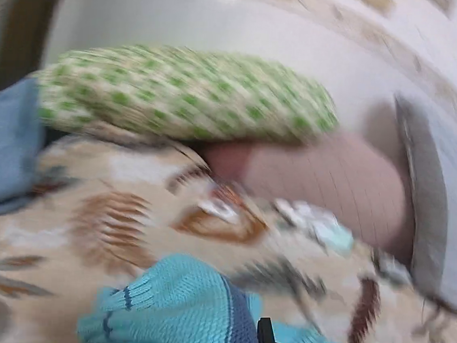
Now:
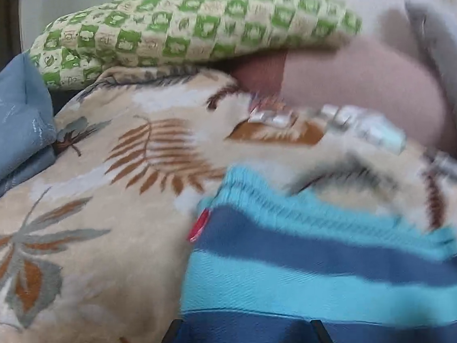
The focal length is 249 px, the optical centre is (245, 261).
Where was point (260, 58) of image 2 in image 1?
[232, 144]
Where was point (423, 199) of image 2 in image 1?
[352, 305]
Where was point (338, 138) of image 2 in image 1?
[280, 237]
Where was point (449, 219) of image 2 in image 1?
[377, 326]
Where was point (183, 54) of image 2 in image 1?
[162, 128]
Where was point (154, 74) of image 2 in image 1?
[134, 139]
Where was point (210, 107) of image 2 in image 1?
[171, 188]
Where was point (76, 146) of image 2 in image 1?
[49, 196]
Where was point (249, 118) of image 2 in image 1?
[201, 207]
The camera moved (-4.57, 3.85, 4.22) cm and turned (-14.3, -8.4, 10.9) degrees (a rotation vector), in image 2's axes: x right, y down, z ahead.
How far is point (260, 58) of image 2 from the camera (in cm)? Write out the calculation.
Match in image 1: (232, 144)
Lens distortion: too large to triangulate
Estimated depth: about 35.2 cm
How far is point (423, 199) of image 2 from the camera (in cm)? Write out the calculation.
Match in image 1: (352, 305)
Lens distortion: too large to triangulate
Estimated depth: about 30.1 cm
